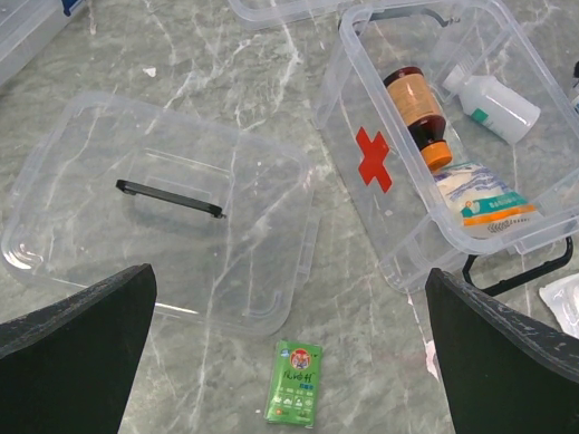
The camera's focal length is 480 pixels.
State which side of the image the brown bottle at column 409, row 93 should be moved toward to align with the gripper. left
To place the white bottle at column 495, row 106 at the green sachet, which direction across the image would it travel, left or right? left
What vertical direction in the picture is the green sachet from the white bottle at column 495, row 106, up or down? down
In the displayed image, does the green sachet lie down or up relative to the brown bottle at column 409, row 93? down
